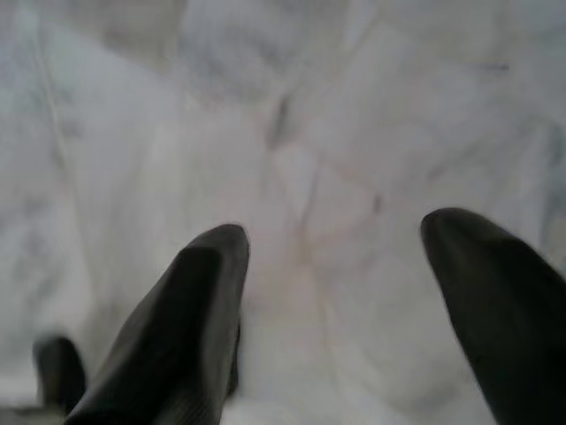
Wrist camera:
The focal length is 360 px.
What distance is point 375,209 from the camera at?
0.694 m
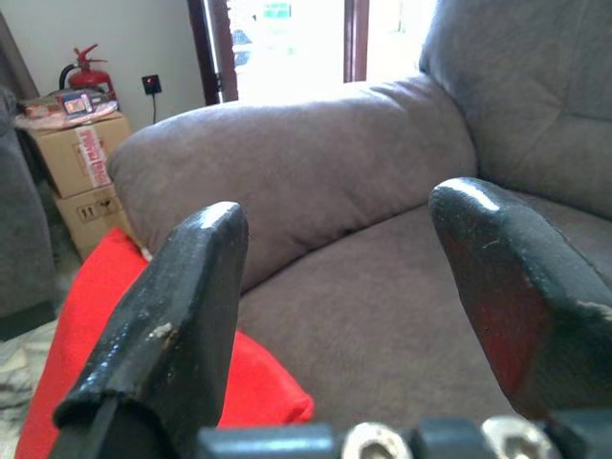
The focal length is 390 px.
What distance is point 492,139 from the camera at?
0.637 m
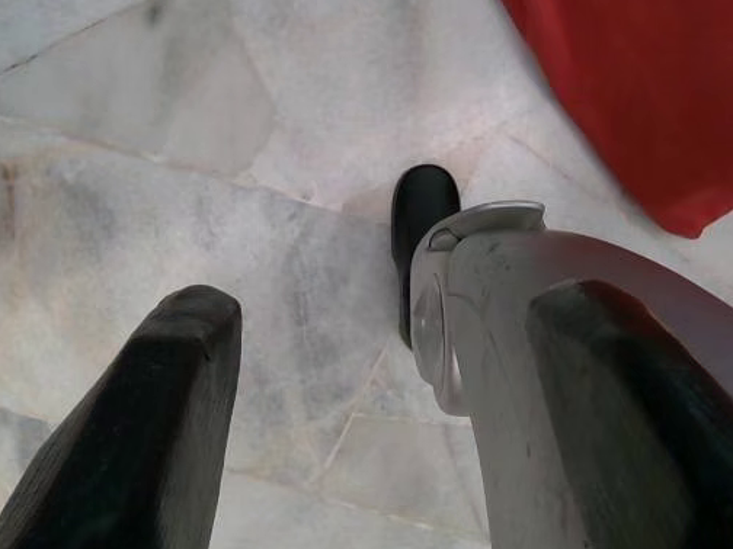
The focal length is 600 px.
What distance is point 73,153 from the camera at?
0.596 m
